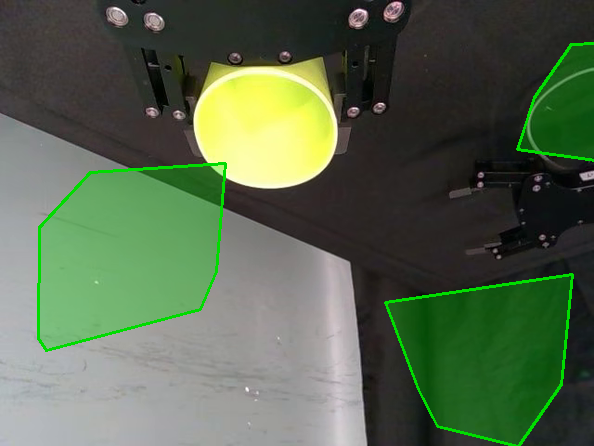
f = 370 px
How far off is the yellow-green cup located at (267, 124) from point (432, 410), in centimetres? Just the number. 73.8
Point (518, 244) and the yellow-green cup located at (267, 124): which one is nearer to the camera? yellow-green cup located at (267, 124)
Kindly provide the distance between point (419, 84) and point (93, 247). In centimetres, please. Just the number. 56.0
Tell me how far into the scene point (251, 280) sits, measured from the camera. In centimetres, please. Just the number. 83.7
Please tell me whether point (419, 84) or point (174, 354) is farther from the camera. point (174, 354)
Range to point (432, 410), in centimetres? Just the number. 71.6
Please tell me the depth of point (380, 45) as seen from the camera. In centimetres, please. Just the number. 13.7
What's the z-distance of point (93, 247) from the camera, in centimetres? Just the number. 61.3
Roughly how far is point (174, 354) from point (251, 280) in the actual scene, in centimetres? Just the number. 24.9
